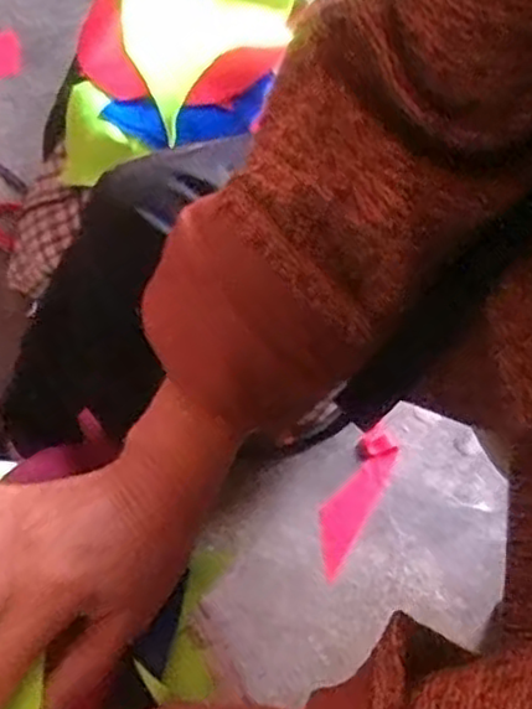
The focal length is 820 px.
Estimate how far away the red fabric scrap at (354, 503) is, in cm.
83.5
